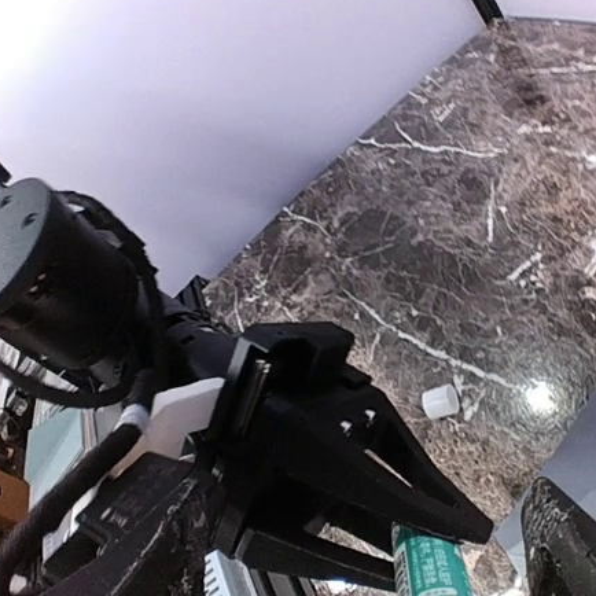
[request] Suppose a sound pulse were emitted from the camera. Which would it hit later, the green-and-white glue stick at (429, 565) or the small white cap at (438, 400)?
[reply] The small white cap
[request] Using a depth slice that isolates whichever of the small white cap at (438, 400) and the green-and-white glue stick at (429, 565) is nearer, would the slice exclude the green-and-white glue stick at (429, 565)?
[reply] No
[request] Which way does the small white cap at (438, 400) travel if it's shoved outward, away from the photo's middle, right or left?
[reply] Right
[request] If the small white cap at (438, 400) were removed, would the number of items to the right of the gripper, from the camera's view, go down?
[reply] Yes
